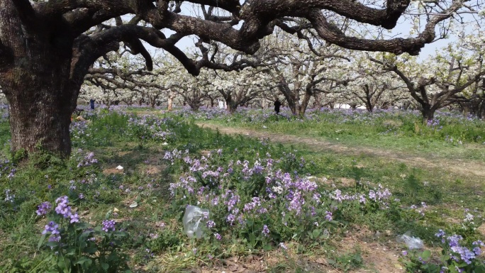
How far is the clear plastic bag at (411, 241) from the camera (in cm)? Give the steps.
Opposite edges: (401, 234), (421, 248)
Physical span: about 31.6 cm
Apparent span = sqrt((421 - 401)^2 + (248 - 234)^2) = 24 px
Focal length: about 310 px
Distance = focal length * physical span / apparent span = 310 * 31.6 / 24 = 408.2 cm
